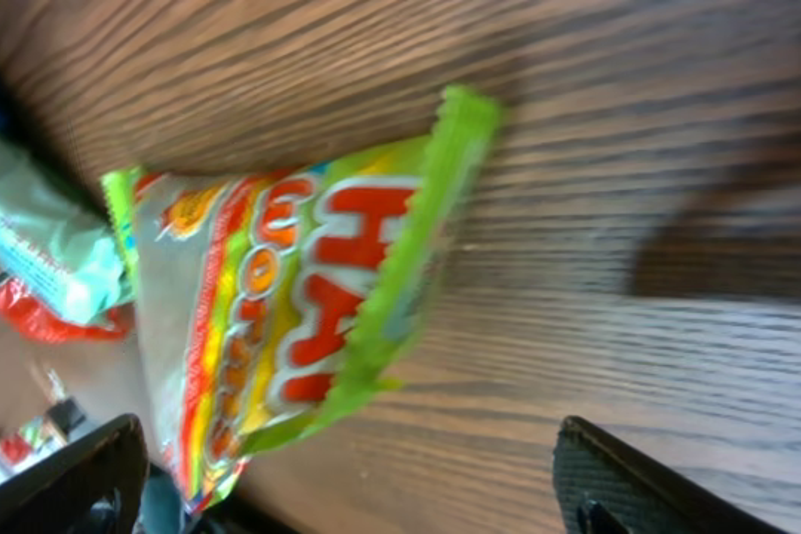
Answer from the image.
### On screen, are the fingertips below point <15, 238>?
Yes.

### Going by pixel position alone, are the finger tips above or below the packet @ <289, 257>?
In the image, the finger tips are below the packet @ <289, 257>.

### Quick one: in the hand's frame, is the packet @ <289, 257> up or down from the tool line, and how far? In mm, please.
Move the gripper 30 mm up.

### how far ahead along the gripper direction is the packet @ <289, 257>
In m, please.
About 0.022 m.

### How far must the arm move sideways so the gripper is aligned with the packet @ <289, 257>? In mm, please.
Maybe 12 mm to the left.

